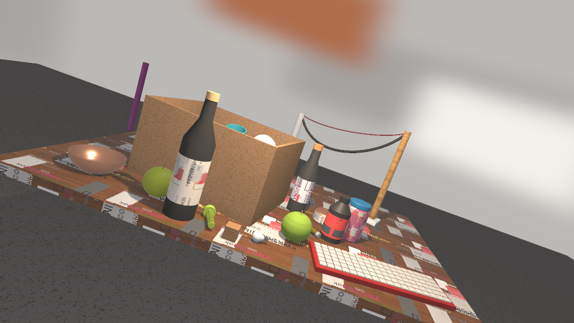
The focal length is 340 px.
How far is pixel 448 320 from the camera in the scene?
767 mm

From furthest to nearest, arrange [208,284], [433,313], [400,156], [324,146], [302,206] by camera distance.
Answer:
[208,284], [324,146], [400,156], [302,206], [433,313]

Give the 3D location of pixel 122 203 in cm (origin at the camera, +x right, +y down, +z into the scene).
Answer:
(-37.3, 9.5, 77.6)

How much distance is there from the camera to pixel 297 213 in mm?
884

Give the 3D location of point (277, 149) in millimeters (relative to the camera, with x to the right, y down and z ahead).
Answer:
(-23, -30, 851)

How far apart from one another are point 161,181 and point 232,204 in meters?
0.184

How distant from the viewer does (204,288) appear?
1.609 meters

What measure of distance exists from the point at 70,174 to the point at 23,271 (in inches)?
32.59

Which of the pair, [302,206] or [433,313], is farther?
[302,206]

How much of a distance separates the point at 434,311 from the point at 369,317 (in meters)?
1.177

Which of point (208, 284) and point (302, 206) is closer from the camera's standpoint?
point (302, 206)

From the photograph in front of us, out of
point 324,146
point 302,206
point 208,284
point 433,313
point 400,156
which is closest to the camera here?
point 433,313

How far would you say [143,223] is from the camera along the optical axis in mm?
759

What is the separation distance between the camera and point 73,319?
3.964 ft

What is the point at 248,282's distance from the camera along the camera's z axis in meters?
1.771

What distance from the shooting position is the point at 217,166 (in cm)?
89.0

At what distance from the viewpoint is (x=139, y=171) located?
963 mm

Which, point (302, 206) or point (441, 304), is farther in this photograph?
point (302, 206)

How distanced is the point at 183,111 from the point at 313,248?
0.490 meters

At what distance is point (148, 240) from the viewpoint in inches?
72.17

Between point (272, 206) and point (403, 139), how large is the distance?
1.746ft

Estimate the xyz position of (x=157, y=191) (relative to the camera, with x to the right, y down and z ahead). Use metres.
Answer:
(-0.315, 0.073, 0.835)

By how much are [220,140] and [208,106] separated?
0.144 meters
